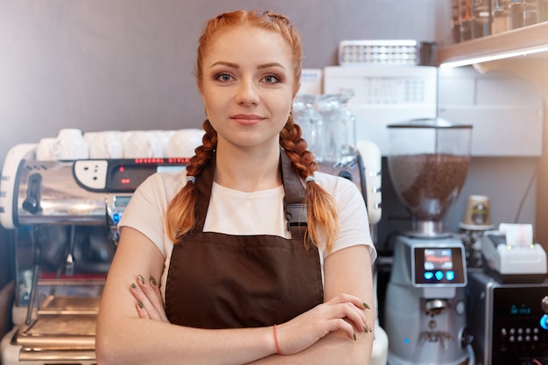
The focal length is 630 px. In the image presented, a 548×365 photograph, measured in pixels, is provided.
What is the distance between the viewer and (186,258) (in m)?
1.53

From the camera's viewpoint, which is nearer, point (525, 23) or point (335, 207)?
point (335, 207)

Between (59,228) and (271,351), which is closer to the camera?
(271,351)

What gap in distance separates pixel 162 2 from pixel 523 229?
1.73 m

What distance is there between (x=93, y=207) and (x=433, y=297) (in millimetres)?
1244

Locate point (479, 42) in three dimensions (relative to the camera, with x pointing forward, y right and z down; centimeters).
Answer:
(231, 75, -51)

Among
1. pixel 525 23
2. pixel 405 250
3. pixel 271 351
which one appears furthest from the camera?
pixel 405 250

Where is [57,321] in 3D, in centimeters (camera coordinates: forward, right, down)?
(208, -71, 46)

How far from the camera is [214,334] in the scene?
142 cm

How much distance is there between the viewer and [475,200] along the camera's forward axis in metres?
2.67

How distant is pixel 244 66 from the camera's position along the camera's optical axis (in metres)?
1.48

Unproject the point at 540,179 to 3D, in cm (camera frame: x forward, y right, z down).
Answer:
(279, 117, -1)

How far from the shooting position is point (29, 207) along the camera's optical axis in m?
2.05

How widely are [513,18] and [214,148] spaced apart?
113 centimetres

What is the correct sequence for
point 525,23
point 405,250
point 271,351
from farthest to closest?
point 405,250, point 525,23, point 271,351

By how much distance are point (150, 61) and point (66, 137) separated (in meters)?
0.68

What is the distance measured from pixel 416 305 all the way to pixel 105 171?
1.22 m

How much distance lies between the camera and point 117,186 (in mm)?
2096

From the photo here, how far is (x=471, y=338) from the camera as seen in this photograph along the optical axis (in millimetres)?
2406

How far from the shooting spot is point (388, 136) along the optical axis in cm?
266

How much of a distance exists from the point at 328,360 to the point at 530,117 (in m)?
1.64

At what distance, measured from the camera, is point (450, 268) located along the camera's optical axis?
2301 millimetres
